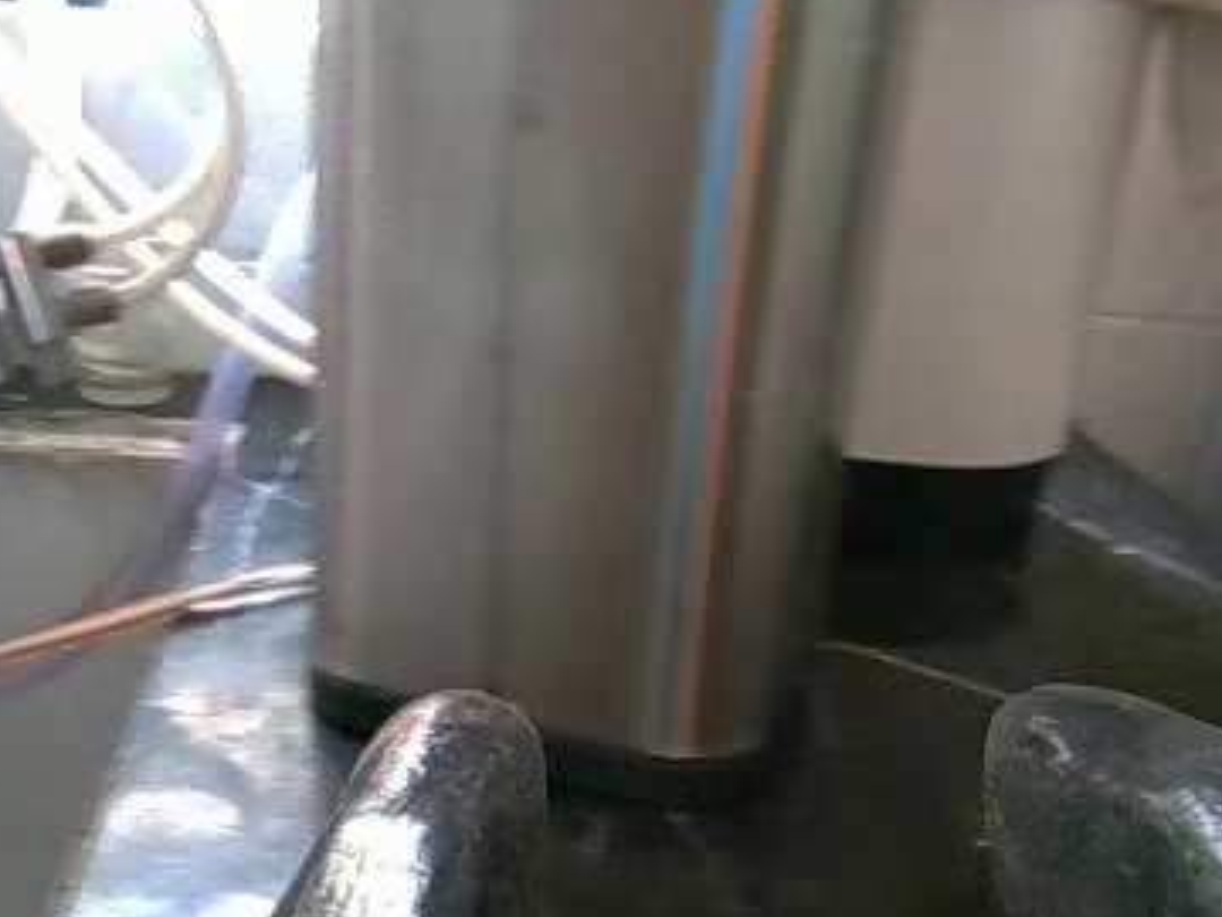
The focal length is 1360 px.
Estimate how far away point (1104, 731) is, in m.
0.081
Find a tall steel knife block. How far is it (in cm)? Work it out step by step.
Position in the image: (558, 286)
Edges: (319, 304), (832, 313)
Size in pixels = √((832 - 319)² + (313 - 304)²) = 513 px
Physical size ≈ 10.4 cm
Distance = focal length × physical size / size in pixels = 1360 × 10.4 / 513 = 27.6 cm
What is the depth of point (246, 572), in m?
0.378
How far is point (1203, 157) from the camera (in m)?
0.403
